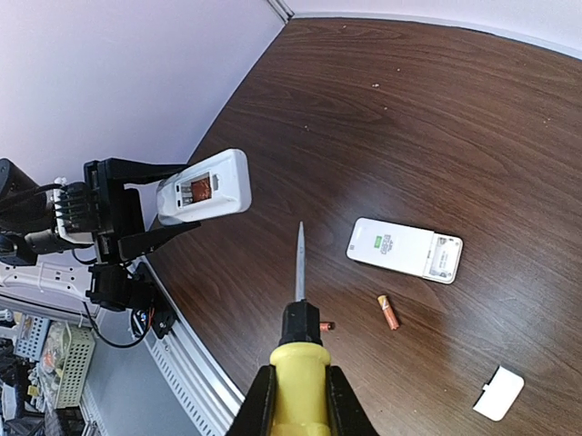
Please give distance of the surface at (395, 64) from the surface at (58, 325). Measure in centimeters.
About 101.6 cm

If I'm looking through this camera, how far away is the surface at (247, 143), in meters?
About 0.590 m

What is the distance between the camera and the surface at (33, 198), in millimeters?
About 218 mm

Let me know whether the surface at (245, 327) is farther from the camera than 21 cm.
Yep

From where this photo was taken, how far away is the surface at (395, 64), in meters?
About 0.464 m

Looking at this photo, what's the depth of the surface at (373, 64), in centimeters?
About 49.0 cm

